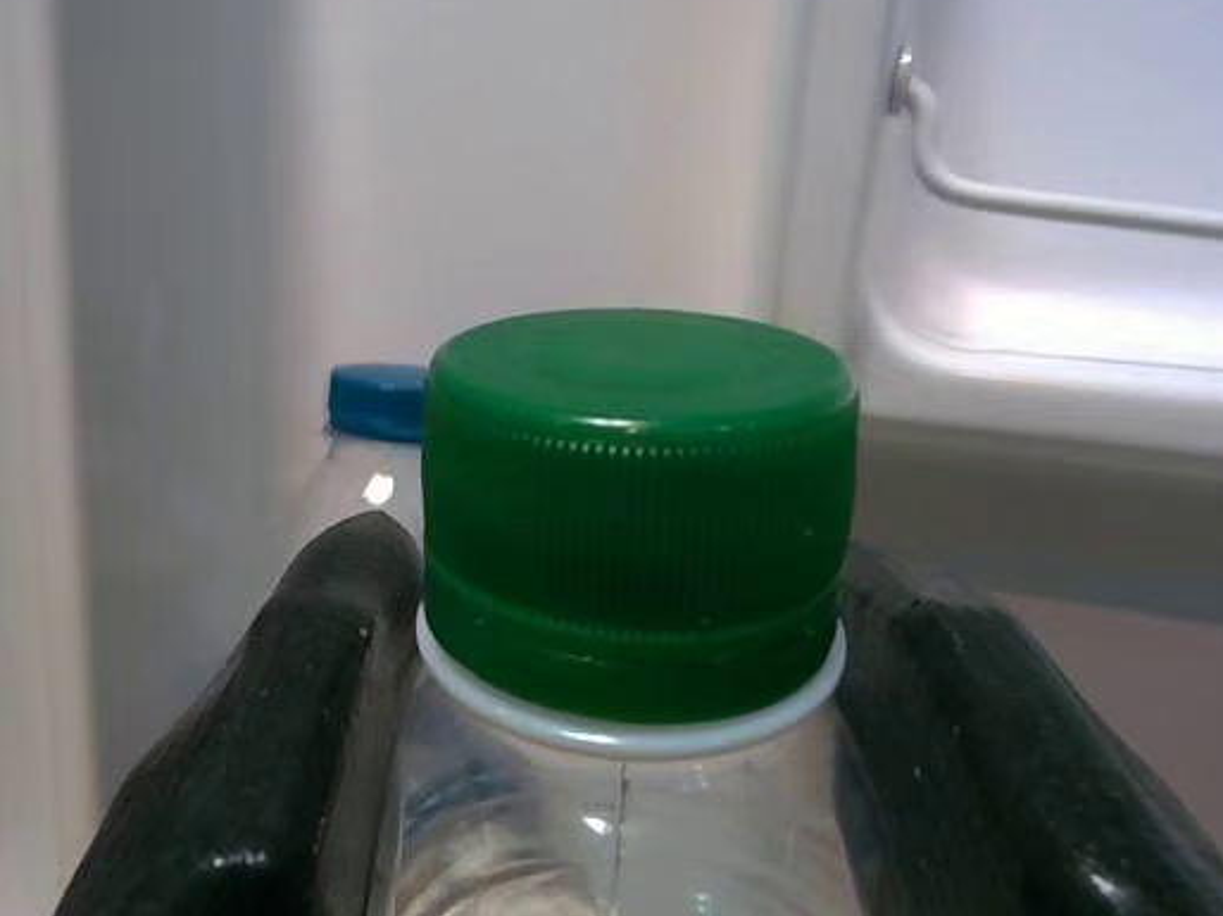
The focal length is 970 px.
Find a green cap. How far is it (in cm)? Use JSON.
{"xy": [636, 503], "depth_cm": 6.0}
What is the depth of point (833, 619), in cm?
7.2
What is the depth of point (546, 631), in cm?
6.4
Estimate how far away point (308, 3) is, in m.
0.22
